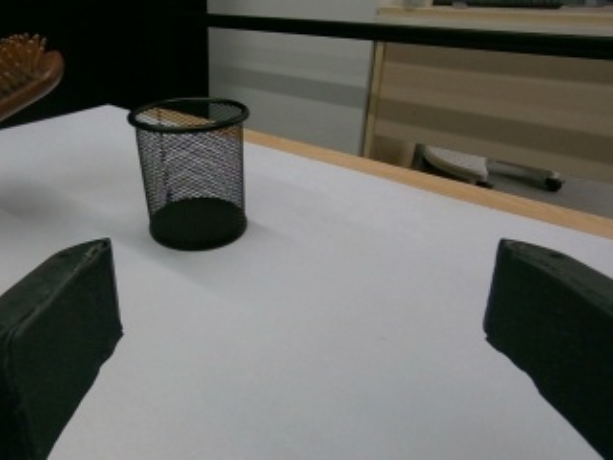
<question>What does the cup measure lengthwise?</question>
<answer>0.126 metres</answer>
